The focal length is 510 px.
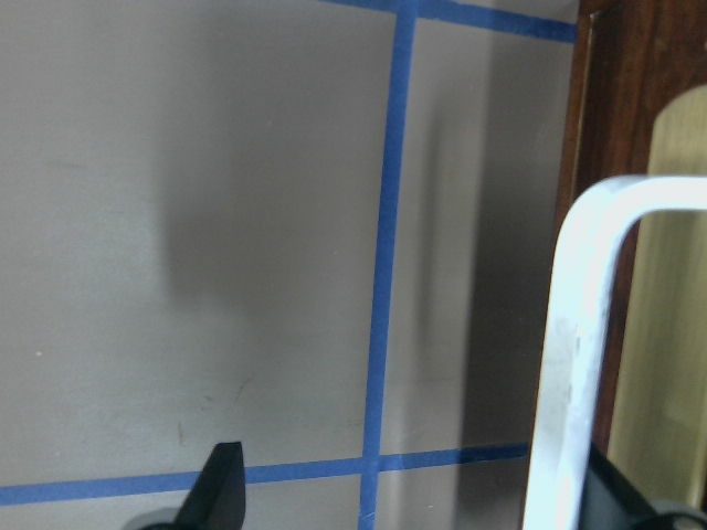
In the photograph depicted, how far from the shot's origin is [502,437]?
31.1 centimetres

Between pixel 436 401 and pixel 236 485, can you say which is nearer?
pixel 236 485

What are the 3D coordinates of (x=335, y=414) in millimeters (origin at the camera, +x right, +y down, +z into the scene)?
(-11, 80, 278)

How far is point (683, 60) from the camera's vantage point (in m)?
0.21

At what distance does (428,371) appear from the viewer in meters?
0.29

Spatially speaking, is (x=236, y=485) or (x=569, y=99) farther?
(x=569, y=99)

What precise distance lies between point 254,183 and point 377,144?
64 mm

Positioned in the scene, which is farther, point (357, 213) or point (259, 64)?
point (357, 213)

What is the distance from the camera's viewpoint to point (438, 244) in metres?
0.27

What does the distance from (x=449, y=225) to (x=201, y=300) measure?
13.3cm

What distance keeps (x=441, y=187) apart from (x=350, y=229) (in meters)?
0.05

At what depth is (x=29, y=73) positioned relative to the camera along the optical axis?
0.21 m

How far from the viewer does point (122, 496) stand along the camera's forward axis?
0.26m

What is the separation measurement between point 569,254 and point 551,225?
16.7cm

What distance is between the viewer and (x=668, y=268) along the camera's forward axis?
16.3 centimetres

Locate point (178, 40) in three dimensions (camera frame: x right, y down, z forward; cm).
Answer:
(-7.7, -9.9, 22.3)

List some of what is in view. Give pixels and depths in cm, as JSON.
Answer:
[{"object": "pale handle", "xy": [574, 331], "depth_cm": 13.1}]

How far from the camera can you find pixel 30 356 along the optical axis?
232mm
